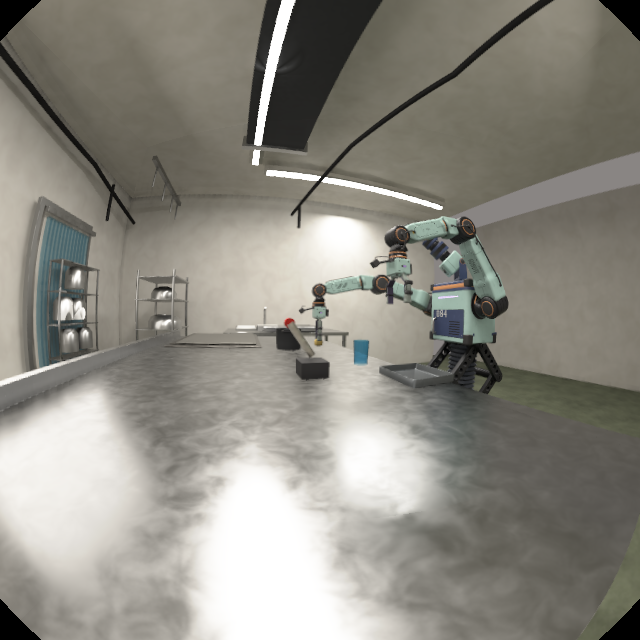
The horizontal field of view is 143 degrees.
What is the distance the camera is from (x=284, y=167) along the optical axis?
3.44 m

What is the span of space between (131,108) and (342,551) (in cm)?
372.7

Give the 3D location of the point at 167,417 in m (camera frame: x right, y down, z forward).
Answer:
(-0.394, 0.252, 0.547)

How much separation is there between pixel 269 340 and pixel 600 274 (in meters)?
5.62

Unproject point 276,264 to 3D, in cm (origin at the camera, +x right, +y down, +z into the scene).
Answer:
(-83.3, -106.2, 476.8)

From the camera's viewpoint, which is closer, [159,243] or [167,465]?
[167,465]

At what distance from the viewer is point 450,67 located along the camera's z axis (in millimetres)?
1310

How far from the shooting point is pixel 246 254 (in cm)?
459.7

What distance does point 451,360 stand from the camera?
3.707ft

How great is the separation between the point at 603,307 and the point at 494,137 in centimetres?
351.9

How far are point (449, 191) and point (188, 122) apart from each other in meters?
4.40

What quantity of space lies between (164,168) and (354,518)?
4692mm

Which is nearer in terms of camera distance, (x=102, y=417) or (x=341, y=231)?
(x=102, y=417)

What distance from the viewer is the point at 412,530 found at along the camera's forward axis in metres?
0.23

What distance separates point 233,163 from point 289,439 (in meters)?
4.11

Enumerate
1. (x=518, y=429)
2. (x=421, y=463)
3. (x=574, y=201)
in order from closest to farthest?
(x=421, y=463)
(x=518, y=429)
(x=574, y=201)

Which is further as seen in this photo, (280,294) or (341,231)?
(341,231)

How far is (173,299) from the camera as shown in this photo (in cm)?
291.9

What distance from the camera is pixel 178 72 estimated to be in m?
1.35

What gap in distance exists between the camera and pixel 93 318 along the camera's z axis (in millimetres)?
2967

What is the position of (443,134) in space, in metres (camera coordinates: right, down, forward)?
(1.582, -2.376, 2.400)

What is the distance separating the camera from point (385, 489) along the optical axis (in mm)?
330

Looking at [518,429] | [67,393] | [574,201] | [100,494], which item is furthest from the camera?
[574,201]
